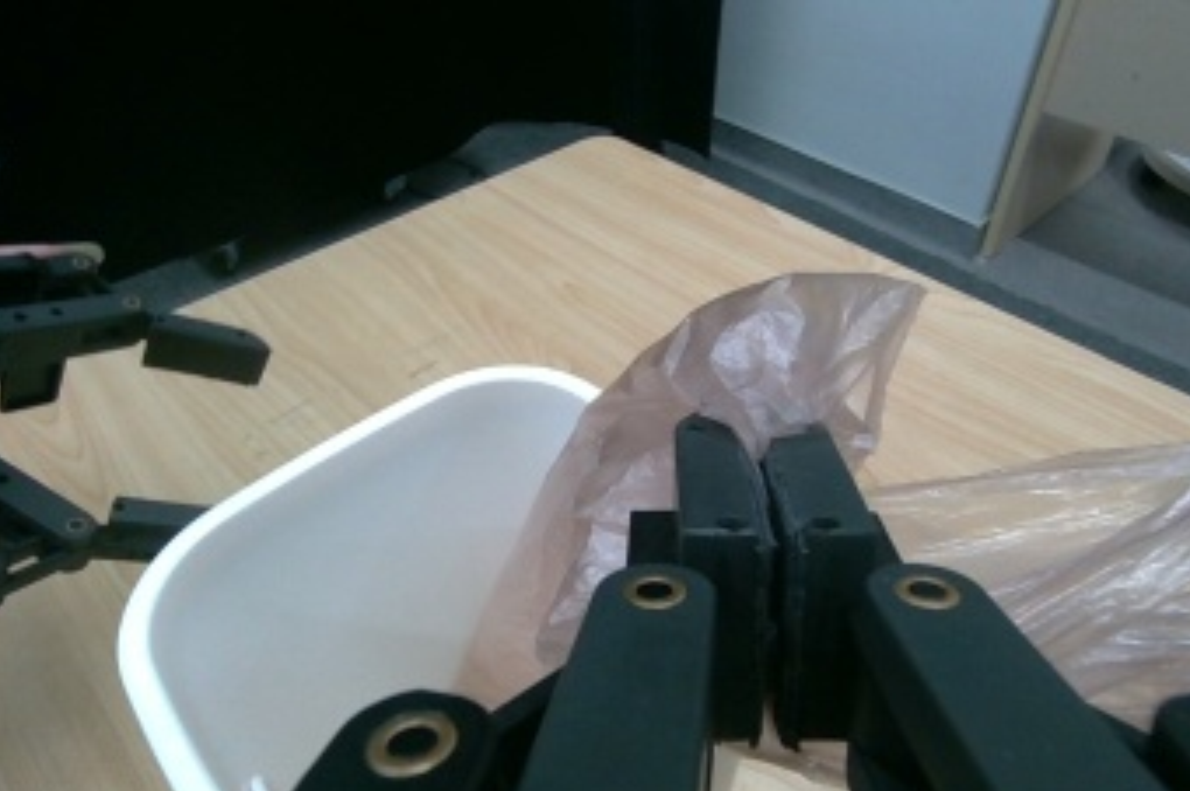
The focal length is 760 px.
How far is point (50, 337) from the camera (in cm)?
24.8
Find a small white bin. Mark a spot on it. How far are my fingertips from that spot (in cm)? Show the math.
Where the fingertips would meet: at (737, 477), depth ≈ 11.2 cm
Small white bin: at (306, 603), depth ≈ 20.2 cm
Forward = object depth - fingertip depth = 20.2 - 11.2 = 9.0 cm
Right of the fingertips ≈ -10.8 cm
Down from the fingertips ≈ 4.0 cm
Straight-line distance = sqrt(forward^2 + right^2 + down^2) = sqrt(9.0^2 + (-10.8)^2 + 4.0^2) = 14.6 cm
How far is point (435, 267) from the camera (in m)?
0.54
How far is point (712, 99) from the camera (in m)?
1.59
